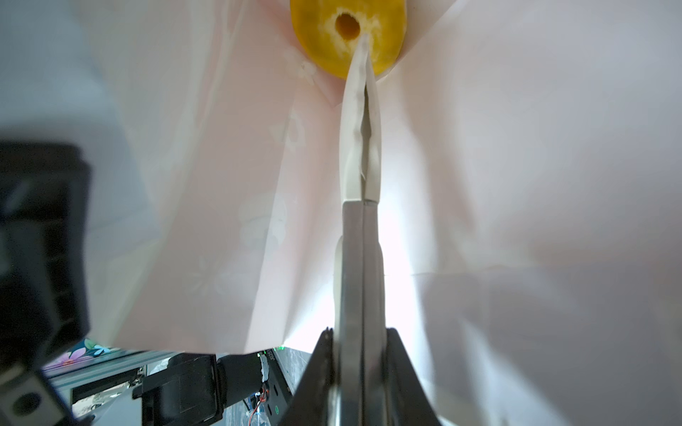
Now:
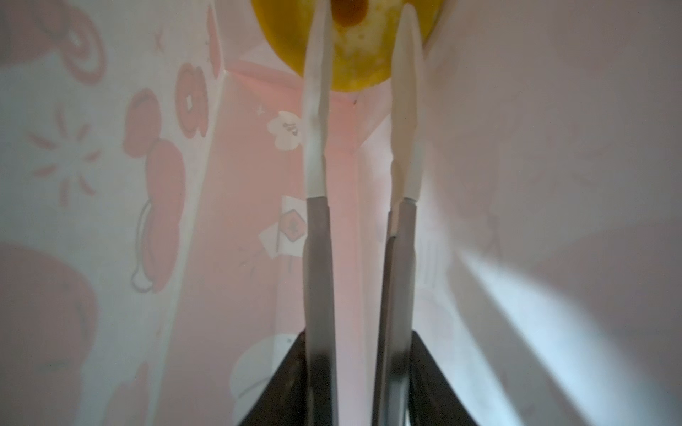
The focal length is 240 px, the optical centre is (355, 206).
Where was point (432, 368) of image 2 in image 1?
on the gripper
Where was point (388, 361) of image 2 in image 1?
moved
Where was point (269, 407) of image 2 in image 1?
on the gripper
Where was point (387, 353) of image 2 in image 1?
moved
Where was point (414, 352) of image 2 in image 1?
on the gripper
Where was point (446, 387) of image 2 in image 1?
on the gripper
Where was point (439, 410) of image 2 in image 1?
on the gripper
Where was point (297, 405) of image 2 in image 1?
on the gripper
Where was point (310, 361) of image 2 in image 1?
on the gripper
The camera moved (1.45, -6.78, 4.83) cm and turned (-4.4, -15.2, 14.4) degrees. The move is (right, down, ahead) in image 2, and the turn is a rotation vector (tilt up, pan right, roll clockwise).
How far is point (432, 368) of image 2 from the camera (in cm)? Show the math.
In image 1: it moves with the camera, so can't triangulate
Depth ≈ 7.7 cm
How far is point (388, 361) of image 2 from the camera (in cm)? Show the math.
In image 1: it moved, so can't triangulate
Depth ≈ 7.7 cm
